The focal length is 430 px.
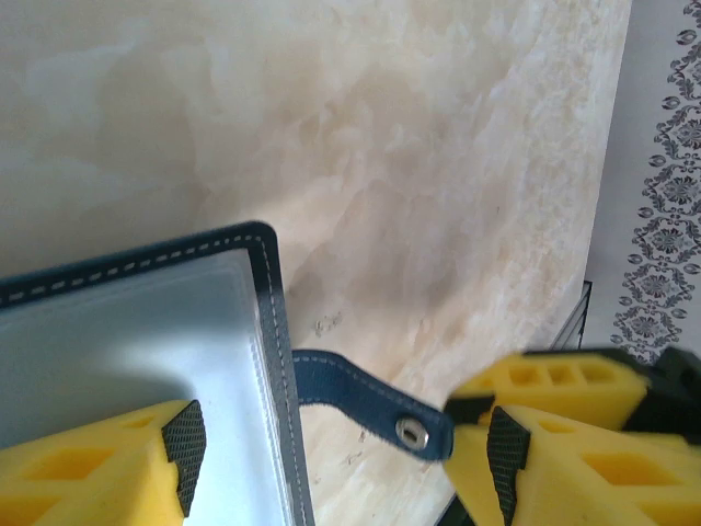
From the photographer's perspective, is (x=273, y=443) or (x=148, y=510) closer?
(x=148, y=510)

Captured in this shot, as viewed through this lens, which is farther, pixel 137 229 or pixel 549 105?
pixel 549 105

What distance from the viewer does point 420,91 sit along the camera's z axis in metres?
0.168

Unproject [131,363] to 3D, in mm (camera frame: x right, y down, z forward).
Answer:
(-42, 19, 85)

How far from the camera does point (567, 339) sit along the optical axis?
52.9 cm

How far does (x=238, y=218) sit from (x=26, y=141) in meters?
0.050

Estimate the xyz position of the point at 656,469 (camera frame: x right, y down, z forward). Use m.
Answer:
(0.048, 0.031, 0.065)

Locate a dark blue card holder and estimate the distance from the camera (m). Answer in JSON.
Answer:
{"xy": [165, 297], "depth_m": 0.085}

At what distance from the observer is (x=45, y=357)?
0.077 m

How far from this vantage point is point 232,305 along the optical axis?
93 mm

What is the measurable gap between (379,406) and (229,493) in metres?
0.044

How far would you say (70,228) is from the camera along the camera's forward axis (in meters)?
0.086

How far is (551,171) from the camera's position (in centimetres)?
32.3

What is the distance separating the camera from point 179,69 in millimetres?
95

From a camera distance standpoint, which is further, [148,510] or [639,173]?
[639,173]

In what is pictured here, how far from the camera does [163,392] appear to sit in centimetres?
9.0

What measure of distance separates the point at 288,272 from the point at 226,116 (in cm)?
5.0

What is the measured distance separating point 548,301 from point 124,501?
0.414 metres
